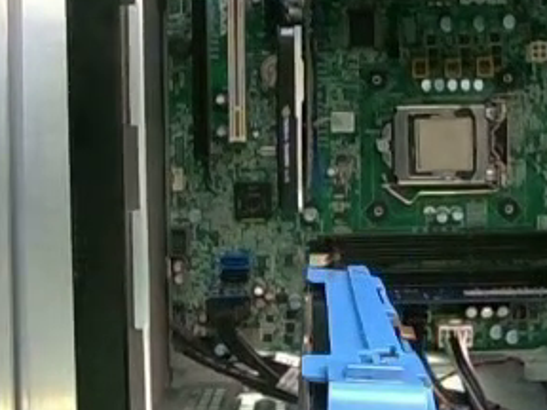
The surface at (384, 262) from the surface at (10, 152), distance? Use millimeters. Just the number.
232

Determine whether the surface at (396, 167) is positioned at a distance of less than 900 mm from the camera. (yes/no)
Yes

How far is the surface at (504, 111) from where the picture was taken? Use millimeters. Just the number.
416

